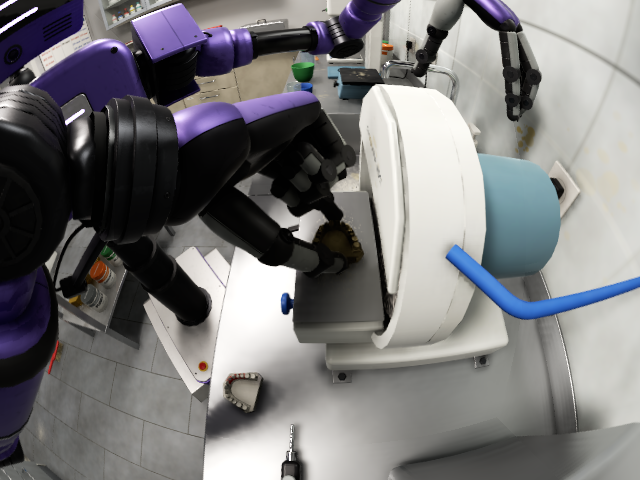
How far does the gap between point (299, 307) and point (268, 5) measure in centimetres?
290.9

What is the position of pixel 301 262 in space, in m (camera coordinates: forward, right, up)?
(0.262, -0.019, -0.023)

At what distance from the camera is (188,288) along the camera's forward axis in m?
0.948

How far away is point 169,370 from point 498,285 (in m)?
1.571

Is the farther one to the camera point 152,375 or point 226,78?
point 226,78

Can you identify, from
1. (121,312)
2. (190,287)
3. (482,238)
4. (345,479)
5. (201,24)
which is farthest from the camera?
(201,24)

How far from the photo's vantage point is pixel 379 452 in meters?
0.300

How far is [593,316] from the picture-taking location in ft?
0.808

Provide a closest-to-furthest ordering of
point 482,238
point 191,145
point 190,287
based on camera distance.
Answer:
point 191,145 < point 482,238 < point 190,287

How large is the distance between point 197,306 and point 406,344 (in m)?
1.023

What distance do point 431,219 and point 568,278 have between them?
1.371 ft

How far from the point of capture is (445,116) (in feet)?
0.572

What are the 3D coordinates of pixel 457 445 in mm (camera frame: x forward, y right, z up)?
(288, 221, -330)

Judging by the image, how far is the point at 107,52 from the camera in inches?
11.14

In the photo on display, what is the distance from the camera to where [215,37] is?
0.449 m

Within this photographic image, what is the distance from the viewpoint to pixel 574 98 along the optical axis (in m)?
0.251

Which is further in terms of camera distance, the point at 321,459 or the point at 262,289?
the point at 262,289

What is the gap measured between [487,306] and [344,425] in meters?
0.297

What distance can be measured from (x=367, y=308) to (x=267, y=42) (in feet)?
2.188

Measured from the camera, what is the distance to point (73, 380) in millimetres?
1039

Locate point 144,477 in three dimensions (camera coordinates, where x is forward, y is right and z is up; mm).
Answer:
(761, -950, -1286)

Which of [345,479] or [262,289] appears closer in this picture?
[345,479]

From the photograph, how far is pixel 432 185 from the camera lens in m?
0.159
